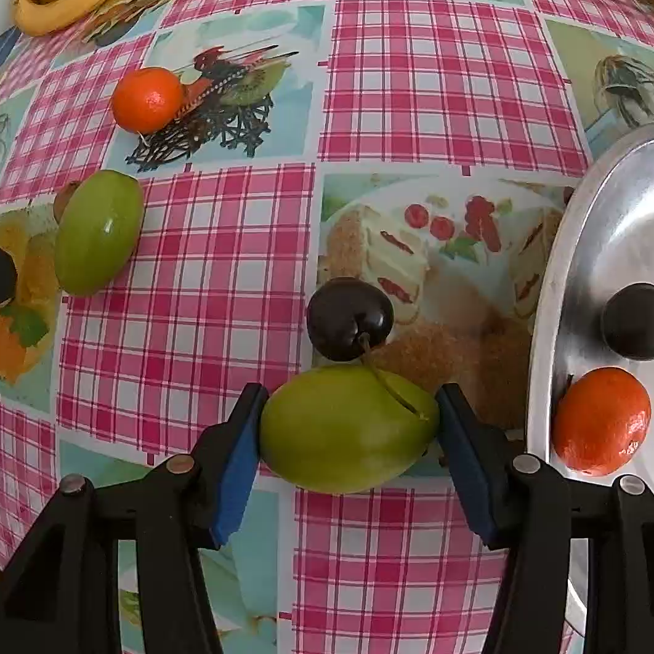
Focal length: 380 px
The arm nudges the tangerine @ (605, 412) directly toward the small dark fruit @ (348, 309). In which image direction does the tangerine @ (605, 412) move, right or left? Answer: Left.
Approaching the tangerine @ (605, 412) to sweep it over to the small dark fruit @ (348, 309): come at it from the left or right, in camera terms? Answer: Right.
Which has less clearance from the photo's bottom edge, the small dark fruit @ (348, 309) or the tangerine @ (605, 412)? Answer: The tangerine.
